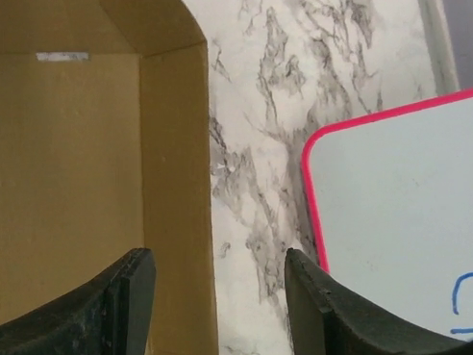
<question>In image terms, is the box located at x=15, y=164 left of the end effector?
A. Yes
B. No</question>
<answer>A</answer>
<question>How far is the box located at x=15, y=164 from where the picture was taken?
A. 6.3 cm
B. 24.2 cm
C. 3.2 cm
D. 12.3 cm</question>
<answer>B</answer>
